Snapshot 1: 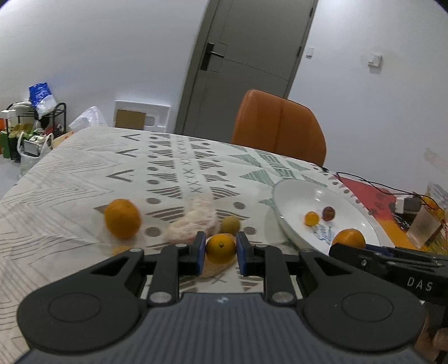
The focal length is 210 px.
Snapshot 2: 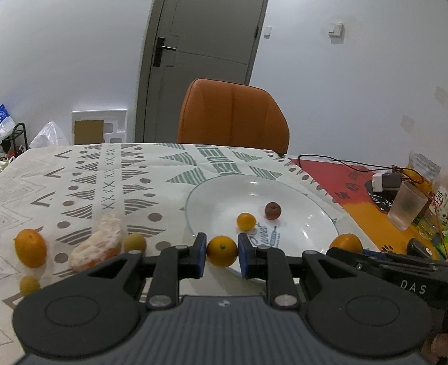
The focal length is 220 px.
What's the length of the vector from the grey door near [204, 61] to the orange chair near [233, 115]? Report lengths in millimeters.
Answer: 959
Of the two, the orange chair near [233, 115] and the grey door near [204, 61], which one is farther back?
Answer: grey door
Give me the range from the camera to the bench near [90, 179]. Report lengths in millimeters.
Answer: 312
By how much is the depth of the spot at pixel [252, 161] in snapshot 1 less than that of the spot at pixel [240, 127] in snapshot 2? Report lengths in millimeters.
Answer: 367
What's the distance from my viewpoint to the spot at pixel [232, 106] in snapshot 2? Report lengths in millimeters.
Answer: 802
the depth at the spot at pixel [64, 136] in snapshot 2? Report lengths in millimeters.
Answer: 1241
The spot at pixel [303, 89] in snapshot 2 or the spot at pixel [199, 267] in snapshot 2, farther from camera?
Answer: spot at pixel [303, 89] in snapshot 2
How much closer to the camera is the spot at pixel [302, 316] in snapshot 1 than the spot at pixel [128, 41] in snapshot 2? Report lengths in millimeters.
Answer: 1139
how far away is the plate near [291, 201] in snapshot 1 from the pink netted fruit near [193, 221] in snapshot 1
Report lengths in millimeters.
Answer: 181
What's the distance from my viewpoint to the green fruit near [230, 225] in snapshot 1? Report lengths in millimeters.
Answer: 246
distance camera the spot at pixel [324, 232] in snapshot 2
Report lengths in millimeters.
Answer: 272
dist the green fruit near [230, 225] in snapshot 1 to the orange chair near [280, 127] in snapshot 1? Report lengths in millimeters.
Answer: 704
